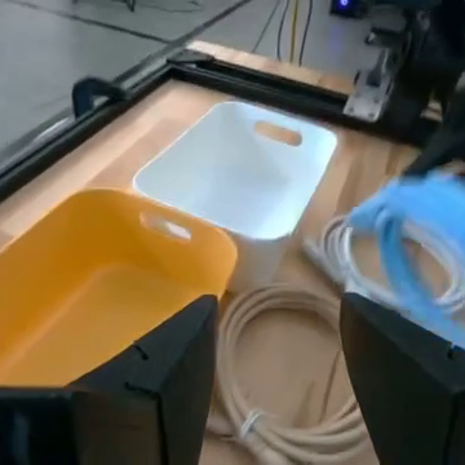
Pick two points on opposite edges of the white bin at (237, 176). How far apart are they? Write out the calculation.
True size ≈ 14.7 cm
Edge pixels: (198, 123), (294, 225)
Apparent size = sqrt((294 - 198)^2 + (225 - 123)^2) = 140 px
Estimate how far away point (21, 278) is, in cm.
30.0
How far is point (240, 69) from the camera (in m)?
0.68
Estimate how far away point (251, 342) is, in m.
0.34
